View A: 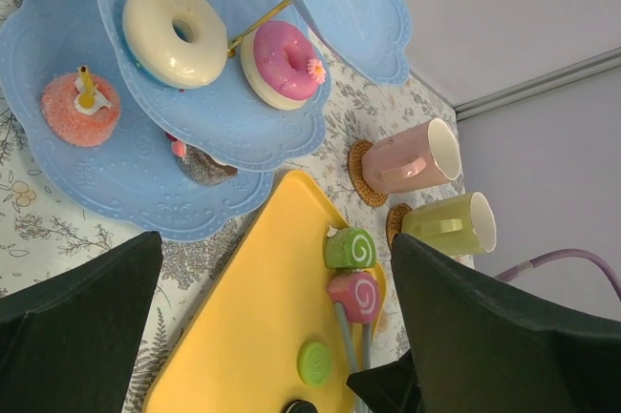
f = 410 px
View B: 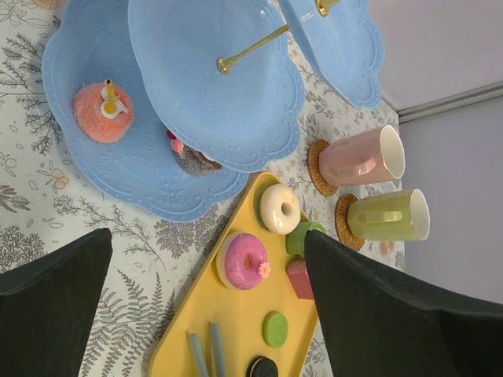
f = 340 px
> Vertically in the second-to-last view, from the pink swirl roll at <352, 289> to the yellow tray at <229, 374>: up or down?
down
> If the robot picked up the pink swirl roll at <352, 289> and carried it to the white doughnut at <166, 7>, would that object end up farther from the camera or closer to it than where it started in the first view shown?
closer
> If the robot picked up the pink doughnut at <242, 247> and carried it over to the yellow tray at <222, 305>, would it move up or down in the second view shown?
down
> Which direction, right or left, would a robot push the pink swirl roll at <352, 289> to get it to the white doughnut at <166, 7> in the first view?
left
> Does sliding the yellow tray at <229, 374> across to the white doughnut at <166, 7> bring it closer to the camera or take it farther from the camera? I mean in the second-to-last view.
closer
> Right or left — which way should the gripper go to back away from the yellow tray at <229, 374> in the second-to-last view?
right
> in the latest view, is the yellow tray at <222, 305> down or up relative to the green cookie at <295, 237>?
down
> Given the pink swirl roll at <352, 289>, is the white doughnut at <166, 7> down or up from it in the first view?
up
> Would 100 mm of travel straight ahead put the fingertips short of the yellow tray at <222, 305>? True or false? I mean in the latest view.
false
